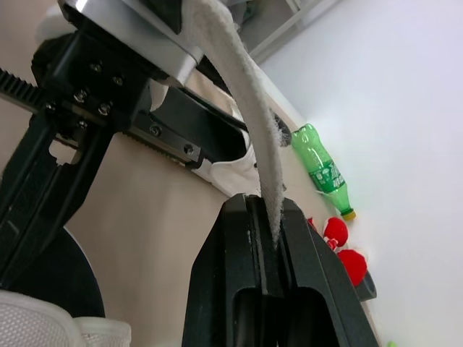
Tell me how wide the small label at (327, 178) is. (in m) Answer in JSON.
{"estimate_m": 0.058}

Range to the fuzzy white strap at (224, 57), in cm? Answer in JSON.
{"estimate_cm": 6.7}

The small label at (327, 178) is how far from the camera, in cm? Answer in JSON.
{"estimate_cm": 61.9}

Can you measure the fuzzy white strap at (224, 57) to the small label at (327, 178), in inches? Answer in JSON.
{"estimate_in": 23.3}

